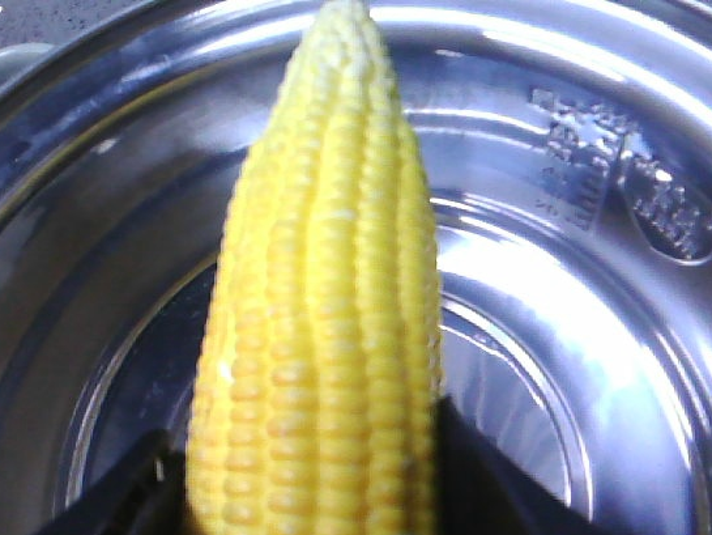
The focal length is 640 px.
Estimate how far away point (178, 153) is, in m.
0.191
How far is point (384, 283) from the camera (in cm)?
10.3
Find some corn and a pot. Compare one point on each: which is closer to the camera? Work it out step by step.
Corn: at (308, 526), depth ≈ 8.9 cm
Pot: at (51, 238), depth ≈ 18.2 cm
Depths: 8.9 < 18.2
Closer: corn
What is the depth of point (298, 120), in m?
0.114
